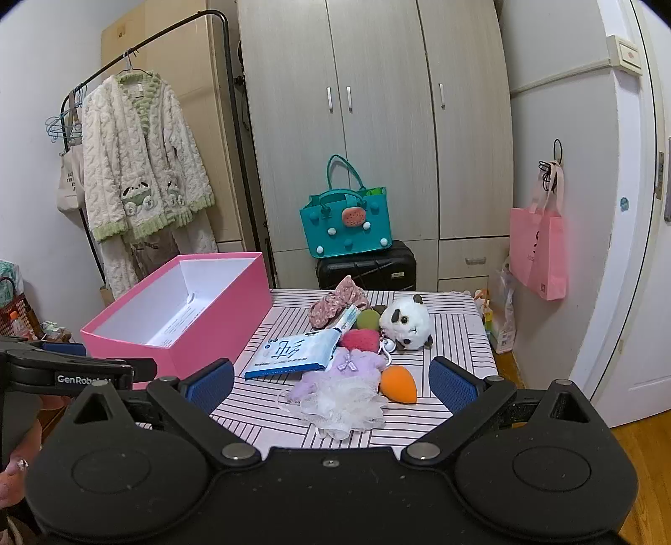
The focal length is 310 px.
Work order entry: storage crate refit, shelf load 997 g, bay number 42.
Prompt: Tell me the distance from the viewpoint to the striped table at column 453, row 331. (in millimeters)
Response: 460 mm

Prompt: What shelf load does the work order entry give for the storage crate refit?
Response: The work order gives a shelf load of 997 g.

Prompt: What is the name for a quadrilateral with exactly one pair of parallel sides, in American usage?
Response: It is called a trapezoid.

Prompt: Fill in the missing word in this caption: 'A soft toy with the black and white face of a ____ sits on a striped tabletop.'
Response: Panda

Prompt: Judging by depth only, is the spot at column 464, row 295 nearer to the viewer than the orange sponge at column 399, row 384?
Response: no

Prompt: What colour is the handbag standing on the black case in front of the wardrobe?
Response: Teal blue

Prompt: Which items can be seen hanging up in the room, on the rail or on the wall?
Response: A fluffy cream jacket, hangers, bags

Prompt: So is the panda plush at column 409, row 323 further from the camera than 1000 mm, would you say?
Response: no

